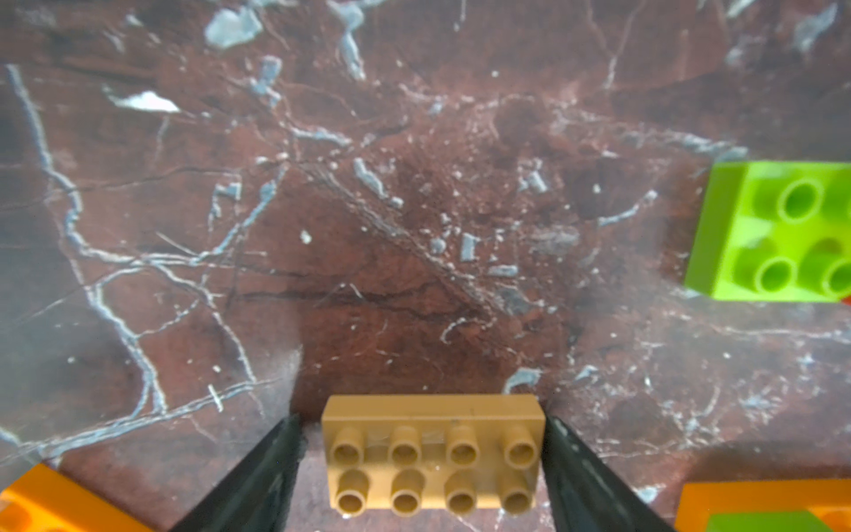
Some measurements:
Viewing this photo upside down, on which side of the lego @ (415, 451) does the lime green block @ (772, 242) appear: left or right?

Left.

Does the left half of the photo contain less or more of the lime green block @ (772, 242) than the right half?

Less.

